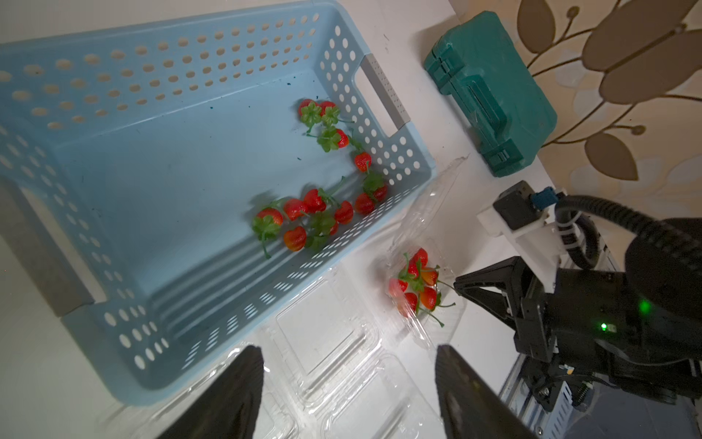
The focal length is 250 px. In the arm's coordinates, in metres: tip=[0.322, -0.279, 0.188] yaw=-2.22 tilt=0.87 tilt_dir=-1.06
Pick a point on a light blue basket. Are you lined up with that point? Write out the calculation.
Light blue basket: at (152, 41)
Going straight down, the gripper lands at: (276, 323)
Gap right in the picture ≈ -0.121 m
Gap up in the picture ≈ 0.194 m
Picture right, in the arm's axes = (cos(yaw), sin(yaw)) = (cos(-2.22), sin(-2.22)) = (-0.605, -0.797)
Picture up, in the arm's axes = (-sin(yaw), cos(yaw)) = (0.797, -0.605)
Move = gap right × picture right + gap up × picture up = -0.121 × (-0.605, -0.797) + 0.194 × (0.797, -0.605) = (0.228, -0.021) m
New position = tip + move = (0.322, -0.279) + (0.228, -0.021) = (0.550, -0.300) m
Distance to move = √(0.228² + (-0.021)²) = 0.229 m
Lined up (within 0.02 m)? 0.229 ≥ 0.02, so no
